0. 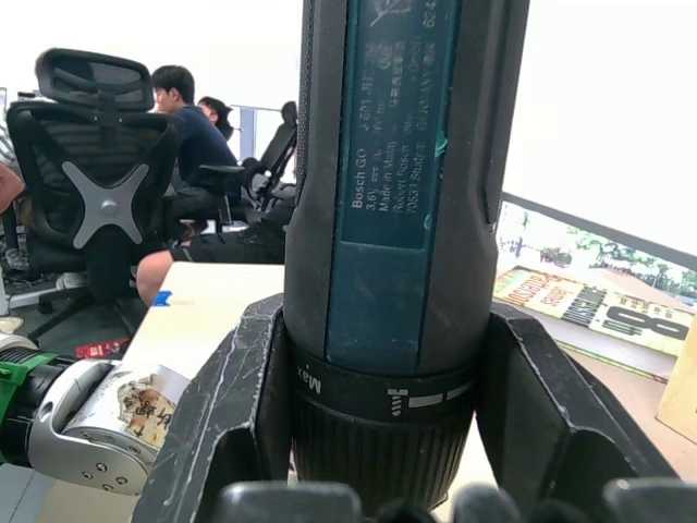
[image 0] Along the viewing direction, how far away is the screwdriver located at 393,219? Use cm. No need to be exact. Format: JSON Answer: {"answer_cm": 6}
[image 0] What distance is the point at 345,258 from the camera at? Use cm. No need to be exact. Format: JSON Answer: {"answer_cm": 7}
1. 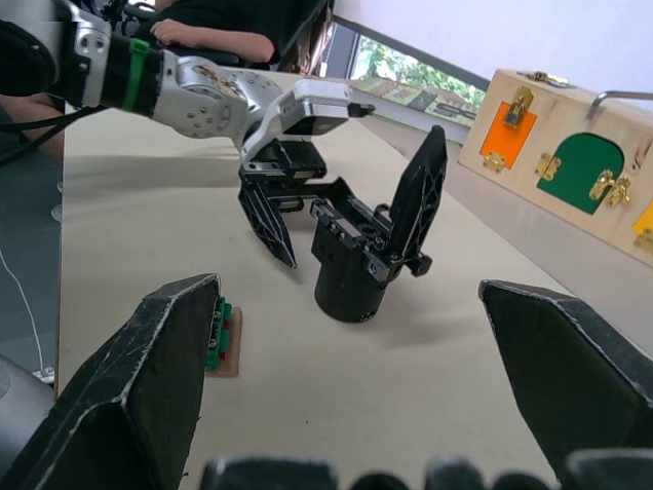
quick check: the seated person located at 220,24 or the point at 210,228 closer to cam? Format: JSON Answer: {"answer": "point at 210,228"}
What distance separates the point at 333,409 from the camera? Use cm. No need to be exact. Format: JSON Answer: {"answer_cm": 21}
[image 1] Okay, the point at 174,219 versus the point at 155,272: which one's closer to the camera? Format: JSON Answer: {"answer": "point at 155,272"}
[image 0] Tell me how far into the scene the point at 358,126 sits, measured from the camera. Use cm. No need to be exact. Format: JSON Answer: {"answer_cm": 6}
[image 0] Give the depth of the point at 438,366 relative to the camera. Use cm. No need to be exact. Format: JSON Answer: {"answer_cm": 7}
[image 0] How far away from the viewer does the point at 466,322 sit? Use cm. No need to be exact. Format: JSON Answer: {"answer_cm": 7}
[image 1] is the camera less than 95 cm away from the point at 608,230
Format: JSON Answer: {"answer": true}
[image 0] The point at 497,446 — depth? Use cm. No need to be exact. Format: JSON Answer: {"answer_cm": 7}
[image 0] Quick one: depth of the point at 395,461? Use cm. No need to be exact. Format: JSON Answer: {"answer_cm": 8}
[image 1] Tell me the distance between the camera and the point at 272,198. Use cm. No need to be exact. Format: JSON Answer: {"answer_cm": 30}
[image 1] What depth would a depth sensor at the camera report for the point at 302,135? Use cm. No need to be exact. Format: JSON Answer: {"answer_cm": 32}
